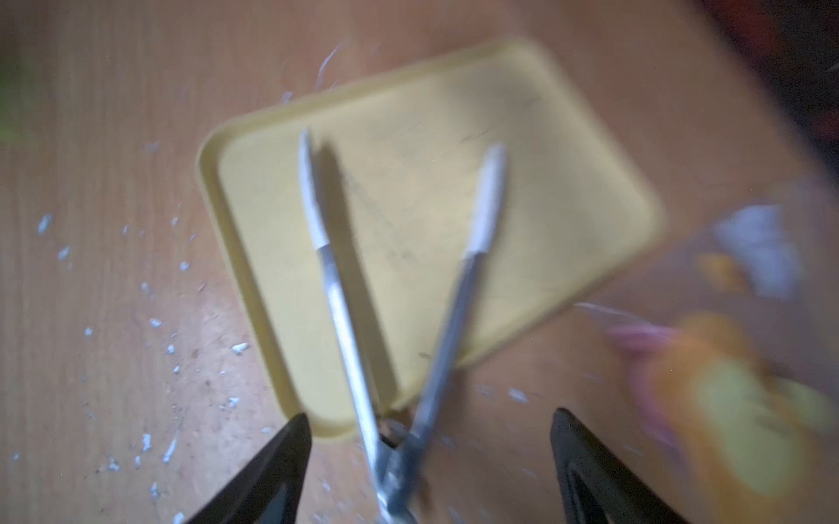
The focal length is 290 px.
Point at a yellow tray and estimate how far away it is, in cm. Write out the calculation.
Position in the image: (406, 128)
Edges: (240, 296), (624, 155)
Apparent size = √((624 − 240)² + (296 − 155)²) = 409 px
Physical size ≈ 34.1 cm
Distance from the camera = focal length × physical size / apparent size = 290 × 34.1 / 409 = 24.2 cm
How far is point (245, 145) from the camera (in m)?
0.229
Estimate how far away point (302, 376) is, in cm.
18.4
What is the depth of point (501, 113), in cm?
27.7
